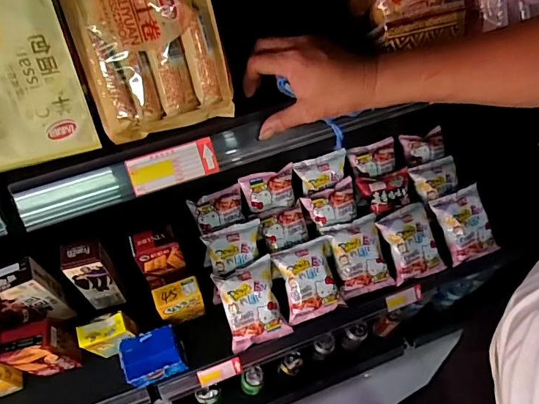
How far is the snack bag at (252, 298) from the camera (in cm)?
92.0
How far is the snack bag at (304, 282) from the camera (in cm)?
94.4
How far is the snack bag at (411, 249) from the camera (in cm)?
99.0
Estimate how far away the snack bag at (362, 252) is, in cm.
97.7
